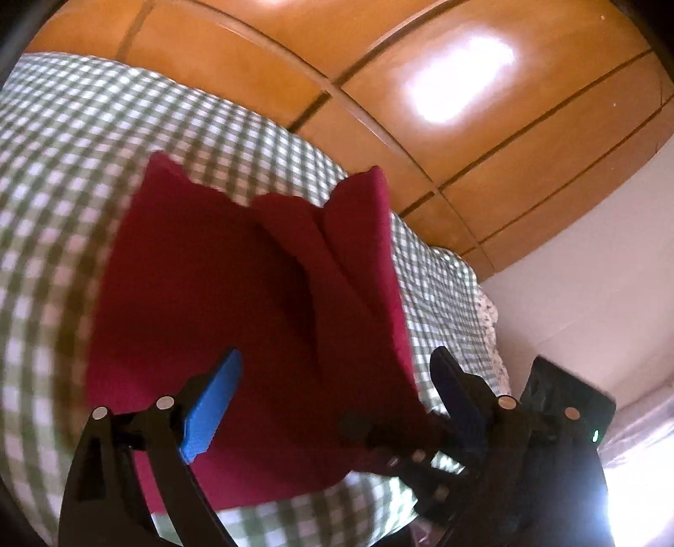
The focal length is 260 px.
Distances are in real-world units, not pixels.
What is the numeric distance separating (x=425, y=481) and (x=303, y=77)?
55.7cm

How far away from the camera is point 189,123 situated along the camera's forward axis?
0.252 metres

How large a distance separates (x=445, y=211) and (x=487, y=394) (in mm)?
763

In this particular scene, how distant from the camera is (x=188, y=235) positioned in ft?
0.609

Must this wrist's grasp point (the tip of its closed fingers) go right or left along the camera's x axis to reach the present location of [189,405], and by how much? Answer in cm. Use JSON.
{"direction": "left", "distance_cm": 4.3}

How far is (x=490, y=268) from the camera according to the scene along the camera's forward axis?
112.2 cm

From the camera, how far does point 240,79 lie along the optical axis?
32.9 centimetres

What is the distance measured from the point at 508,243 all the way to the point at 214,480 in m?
1.215

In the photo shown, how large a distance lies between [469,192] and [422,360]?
21.60 inches

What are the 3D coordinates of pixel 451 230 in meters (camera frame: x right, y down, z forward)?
(0.387, -0.180, 0.825)

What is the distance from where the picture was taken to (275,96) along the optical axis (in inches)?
14.85

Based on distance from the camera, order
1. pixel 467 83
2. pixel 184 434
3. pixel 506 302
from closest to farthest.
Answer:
pixel 184 434, pixel 467 83, pixel 506 302

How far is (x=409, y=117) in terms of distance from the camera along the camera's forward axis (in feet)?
1.507

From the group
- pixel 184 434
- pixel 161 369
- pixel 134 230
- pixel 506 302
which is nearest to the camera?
pixel 184 434

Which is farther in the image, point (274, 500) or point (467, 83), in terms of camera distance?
point (467, 83)

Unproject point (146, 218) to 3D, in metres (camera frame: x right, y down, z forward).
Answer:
(-0.156, -0.052, 0.163)

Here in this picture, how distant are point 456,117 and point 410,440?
61.9 centimetres

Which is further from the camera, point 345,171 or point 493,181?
point 493,181

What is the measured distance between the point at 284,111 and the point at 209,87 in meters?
0.155

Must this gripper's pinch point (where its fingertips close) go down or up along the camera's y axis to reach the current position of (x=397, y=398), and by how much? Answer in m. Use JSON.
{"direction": "down", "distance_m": 0.040}

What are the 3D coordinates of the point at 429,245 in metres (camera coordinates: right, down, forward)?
(0.324, -0.135, 0.882)

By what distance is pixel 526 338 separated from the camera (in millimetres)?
1009

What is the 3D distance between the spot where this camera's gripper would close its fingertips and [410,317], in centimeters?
33.9

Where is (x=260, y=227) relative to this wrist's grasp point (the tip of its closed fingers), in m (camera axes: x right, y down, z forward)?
(-0.073, -0.087, 0.103)

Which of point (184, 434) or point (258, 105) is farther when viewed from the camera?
point (258, 105)

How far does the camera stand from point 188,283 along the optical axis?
0.170m

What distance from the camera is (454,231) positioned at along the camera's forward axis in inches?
32.80
